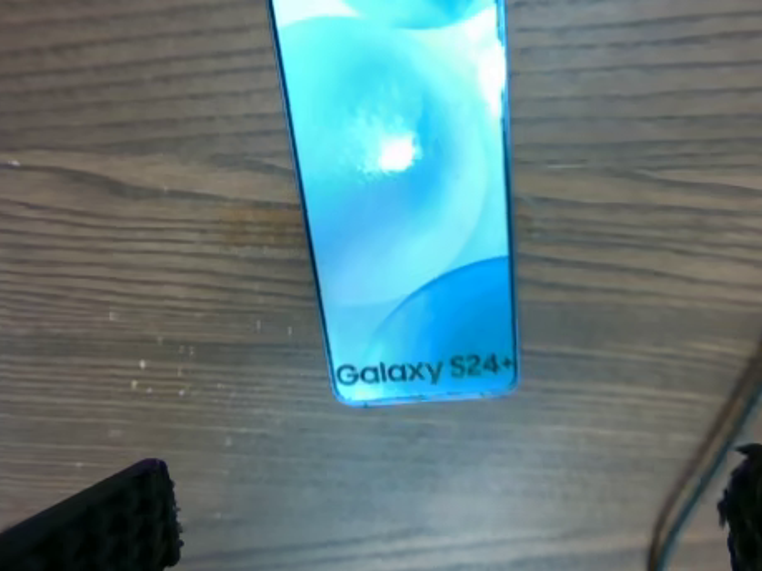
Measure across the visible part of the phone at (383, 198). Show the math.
Physical size ≈ 7.3 cm
Edge pixels: (302, 204), (508, 190)
Size in pixels = √((508 - 302)² + (204 - 190)²) = 206 px
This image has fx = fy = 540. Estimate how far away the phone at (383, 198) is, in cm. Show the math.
Depth = focal length · physical size / size in pixels = 540 · 7.3 / 206 = 19.1 cm
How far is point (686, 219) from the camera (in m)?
0.202
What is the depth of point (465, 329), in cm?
20.8
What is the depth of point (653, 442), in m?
0.234
